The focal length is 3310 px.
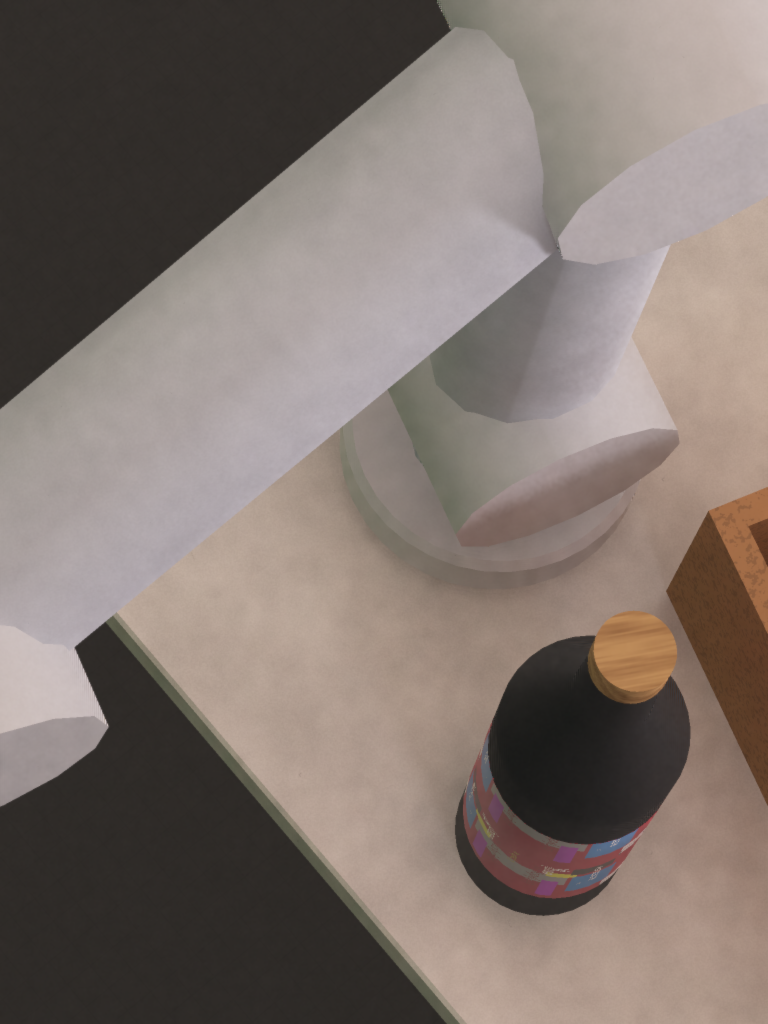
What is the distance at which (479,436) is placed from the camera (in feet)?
4.504

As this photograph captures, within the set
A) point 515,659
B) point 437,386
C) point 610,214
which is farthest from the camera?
point 515,659

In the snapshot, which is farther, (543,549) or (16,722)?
(543,549)

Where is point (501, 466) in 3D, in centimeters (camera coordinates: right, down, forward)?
(4.9, -1.9, 136.7)

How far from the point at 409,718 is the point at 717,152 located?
456 millimetres

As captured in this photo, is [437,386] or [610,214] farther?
[437,386]

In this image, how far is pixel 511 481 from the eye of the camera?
4.477ft

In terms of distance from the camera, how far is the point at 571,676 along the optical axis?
1.243 metres

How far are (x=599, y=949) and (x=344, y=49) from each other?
1291 millimetres

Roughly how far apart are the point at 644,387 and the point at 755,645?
0.119m

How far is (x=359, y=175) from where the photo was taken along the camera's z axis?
1099 mm

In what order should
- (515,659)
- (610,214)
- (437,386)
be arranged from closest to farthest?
(610,214)
(437,386)
(515,659)

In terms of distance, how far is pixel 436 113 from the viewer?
3.589 feet

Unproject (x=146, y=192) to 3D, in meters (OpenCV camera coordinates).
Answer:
(-0.184, -0.247, 2.560)

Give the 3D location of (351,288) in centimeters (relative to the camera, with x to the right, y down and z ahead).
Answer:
(-1.1, -7.4, 109.8)

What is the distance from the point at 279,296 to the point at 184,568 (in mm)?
406

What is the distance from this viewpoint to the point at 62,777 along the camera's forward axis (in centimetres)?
241.4

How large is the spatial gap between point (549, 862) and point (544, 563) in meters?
0.170

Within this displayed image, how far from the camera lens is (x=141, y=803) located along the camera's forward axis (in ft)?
7.915

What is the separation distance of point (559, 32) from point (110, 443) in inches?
7.99

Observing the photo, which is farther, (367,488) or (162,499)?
(367,488)

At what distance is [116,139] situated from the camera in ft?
8.437

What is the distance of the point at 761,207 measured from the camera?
1565 mm
